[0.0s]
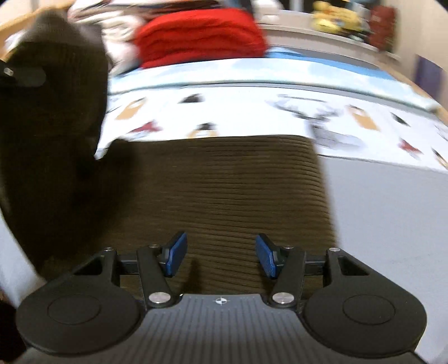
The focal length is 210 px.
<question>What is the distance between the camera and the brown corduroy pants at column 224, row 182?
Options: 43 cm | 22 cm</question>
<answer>22 cm</answer>
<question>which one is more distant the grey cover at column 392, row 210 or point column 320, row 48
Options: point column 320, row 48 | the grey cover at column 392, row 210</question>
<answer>point column 320, row 48</answer>
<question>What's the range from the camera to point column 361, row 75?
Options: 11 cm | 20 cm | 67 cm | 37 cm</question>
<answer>67 cm</answer>
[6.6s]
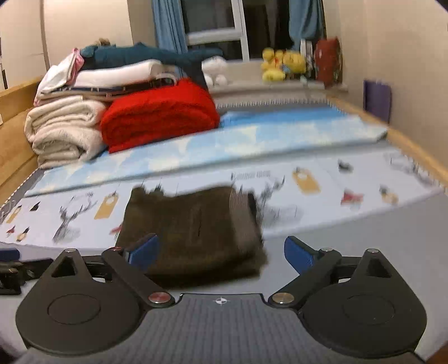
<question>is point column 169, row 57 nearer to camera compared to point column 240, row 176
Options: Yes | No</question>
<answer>No</answer>
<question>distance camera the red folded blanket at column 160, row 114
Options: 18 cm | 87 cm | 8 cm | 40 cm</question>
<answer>87 cm</answer>
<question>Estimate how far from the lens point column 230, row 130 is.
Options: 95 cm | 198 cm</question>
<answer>95 cm</answer>
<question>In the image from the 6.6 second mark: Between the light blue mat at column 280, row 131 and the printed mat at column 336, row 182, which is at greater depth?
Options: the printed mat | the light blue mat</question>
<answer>the light blue mat</answer>
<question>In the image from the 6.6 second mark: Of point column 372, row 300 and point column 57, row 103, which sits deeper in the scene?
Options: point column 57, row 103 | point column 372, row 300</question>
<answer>point column 57, row 103</answer>
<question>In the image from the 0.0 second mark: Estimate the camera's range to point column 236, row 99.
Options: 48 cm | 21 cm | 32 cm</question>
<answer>48 cm</answer>
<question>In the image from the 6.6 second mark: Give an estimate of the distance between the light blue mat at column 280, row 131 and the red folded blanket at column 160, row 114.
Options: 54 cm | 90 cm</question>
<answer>54 cm</answer>
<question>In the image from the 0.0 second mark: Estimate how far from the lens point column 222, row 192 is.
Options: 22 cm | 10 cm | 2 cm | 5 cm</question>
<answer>22 cm</answer>
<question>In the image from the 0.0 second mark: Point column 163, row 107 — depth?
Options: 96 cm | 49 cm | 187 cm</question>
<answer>49 cm</answer>
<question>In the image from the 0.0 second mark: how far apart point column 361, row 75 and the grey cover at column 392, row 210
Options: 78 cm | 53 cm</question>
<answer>78 cm</answer>
